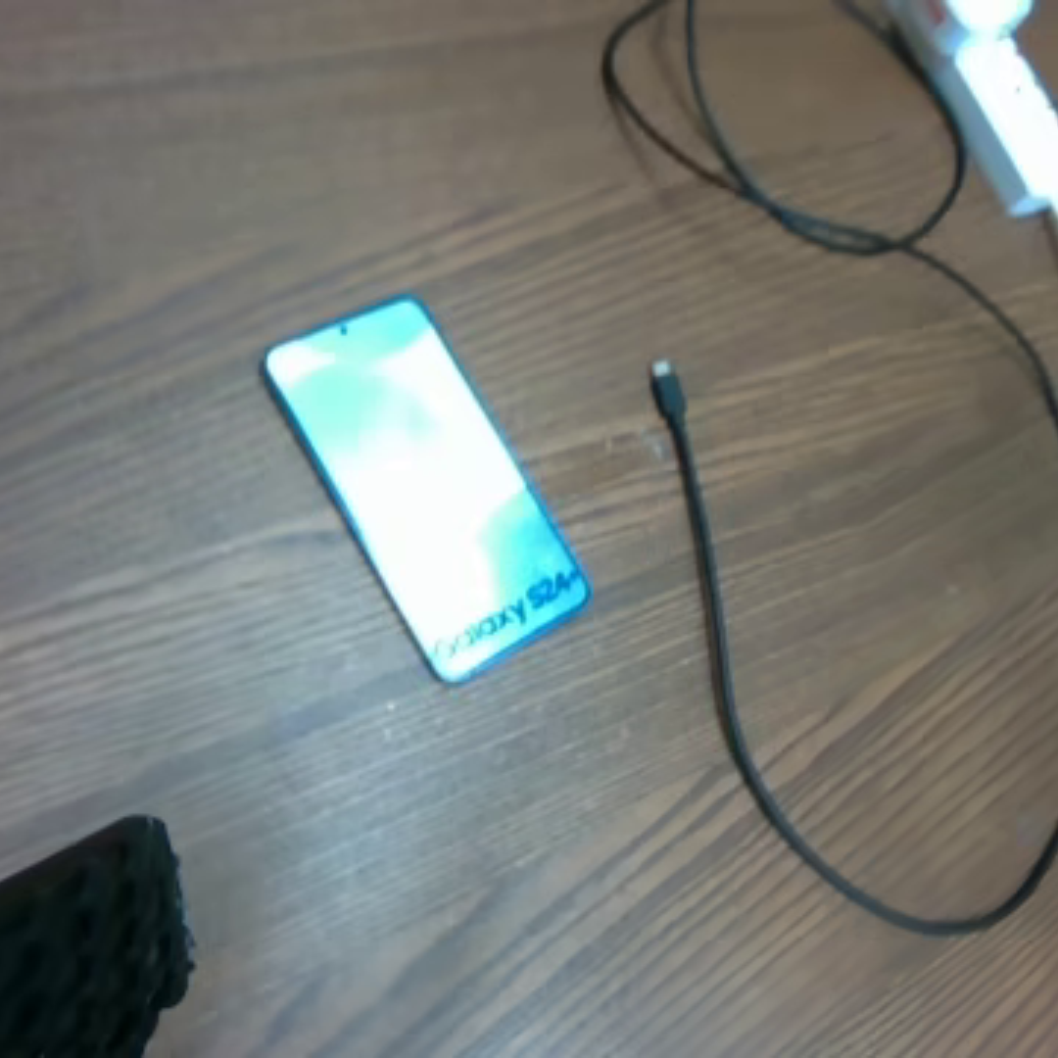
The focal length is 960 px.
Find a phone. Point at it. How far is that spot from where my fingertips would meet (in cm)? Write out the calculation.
Where the fingertips would meet: at (633, 869), depth ≈ 9.5 cm
Phone: at (448, 518), depth ≈ 39.8 cm
Ahead = object depth - fingertip depth = 39.8 - 9.5 = 30.3 cm
Right of the fingertips ≈ -8.0 cm
Down from the fingertips ≈ -3.9 cm
Total distance = √(ahead² + right² + down²) = √(30.3² + (-8.0)² + (-3.9)²) = 31.6 cm
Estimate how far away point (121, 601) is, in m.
0.351
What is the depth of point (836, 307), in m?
0.520
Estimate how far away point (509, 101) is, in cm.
48.0
